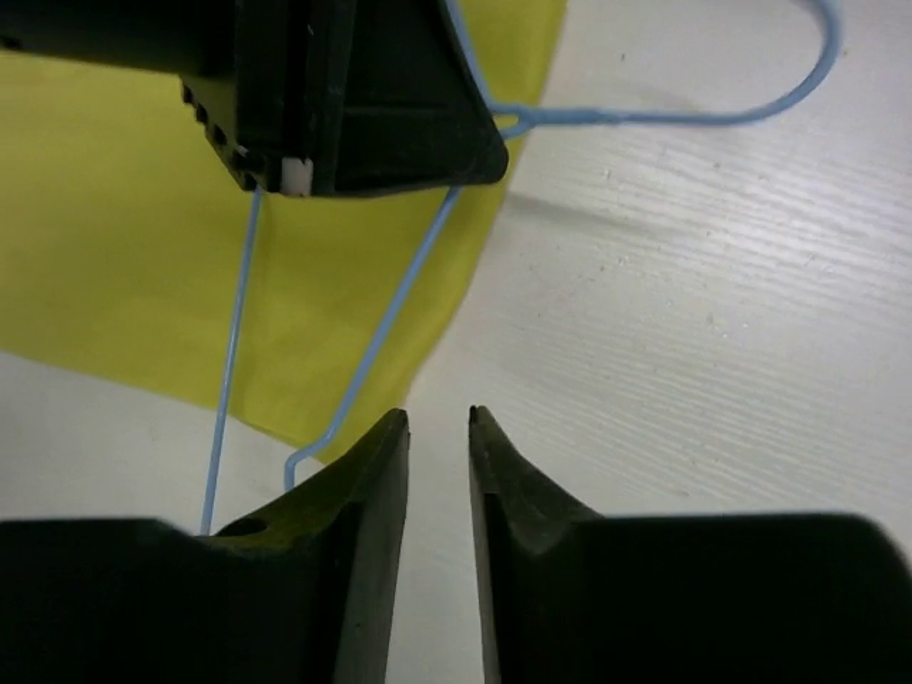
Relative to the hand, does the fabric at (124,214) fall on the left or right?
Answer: left
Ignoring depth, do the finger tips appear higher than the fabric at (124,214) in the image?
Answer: no
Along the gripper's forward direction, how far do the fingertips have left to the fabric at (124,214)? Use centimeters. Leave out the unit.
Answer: 15.2
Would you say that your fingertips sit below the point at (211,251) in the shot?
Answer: yes
